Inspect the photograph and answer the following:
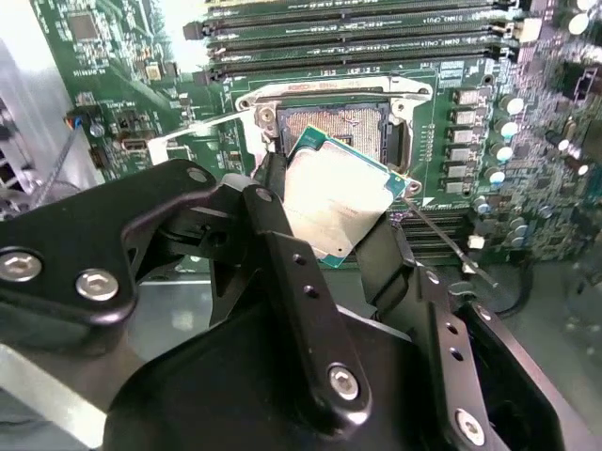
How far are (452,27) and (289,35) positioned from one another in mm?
77

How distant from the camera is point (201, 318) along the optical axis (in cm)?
23.9

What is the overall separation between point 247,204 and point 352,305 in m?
0.16

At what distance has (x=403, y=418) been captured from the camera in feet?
0.23

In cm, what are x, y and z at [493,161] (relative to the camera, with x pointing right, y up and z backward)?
(11.0, 3.6, -21.1)

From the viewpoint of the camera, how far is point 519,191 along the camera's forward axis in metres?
0.22

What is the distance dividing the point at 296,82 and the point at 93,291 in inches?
6.23

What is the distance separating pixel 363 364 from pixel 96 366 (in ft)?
0.16

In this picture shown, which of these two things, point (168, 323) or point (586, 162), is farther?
point (168, 323)

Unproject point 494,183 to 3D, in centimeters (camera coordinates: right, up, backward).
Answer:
(11.1, 2.3, -21.2)

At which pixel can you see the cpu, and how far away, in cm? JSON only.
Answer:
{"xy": [340, 199], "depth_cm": 14.5}

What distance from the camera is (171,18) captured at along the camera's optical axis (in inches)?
7.00

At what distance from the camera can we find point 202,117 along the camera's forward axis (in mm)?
205

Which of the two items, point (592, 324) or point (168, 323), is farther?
point (168, 323)

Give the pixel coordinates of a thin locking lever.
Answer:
(455, 248)

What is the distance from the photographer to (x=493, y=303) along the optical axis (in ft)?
0.75

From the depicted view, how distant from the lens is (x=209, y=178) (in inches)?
4.11

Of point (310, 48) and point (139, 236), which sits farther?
point (310, 48)

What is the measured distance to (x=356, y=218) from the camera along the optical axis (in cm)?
15.0
